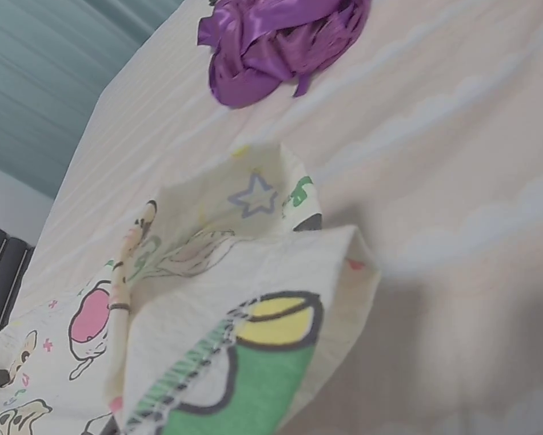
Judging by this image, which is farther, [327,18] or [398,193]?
[327,18]

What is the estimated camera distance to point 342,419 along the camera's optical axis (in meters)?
0.117

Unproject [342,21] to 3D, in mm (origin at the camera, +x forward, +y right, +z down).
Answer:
(235, 70, -161)

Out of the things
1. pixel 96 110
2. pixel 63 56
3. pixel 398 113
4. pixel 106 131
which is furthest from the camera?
pixel 63 56

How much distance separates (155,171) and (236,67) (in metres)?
0.165

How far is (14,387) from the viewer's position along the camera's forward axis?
11.0cm

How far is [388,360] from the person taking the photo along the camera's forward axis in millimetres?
123

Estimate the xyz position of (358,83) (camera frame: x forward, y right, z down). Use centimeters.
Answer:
(21.7, 6.8, -9.6)

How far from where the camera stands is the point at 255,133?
0.262m

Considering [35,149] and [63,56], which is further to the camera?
[35,149]

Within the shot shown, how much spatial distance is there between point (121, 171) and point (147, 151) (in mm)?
76

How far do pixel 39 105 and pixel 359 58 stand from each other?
6.371ft

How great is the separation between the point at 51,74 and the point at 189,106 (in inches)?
61.04

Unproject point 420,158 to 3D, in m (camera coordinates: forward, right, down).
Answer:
(0.161, 0.081, -0.031)

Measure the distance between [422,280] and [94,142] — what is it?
0.833 metres

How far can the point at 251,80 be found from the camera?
0.264 m

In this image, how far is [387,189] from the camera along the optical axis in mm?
164

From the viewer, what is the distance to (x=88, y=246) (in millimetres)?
366

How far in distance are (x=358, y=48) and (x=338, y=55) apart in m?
0.018

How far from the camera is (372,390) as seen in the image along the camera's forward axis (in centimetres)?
11.9

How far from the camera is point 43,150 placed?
1629mm

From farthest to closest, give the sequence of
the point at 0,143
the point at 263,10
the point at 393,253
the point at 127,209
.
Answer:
1. the point at 0,143
2. the point at 127,209
3. the point at 263,10
4. the point at 393,253

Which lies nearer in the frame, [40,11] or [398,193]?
[398,193]
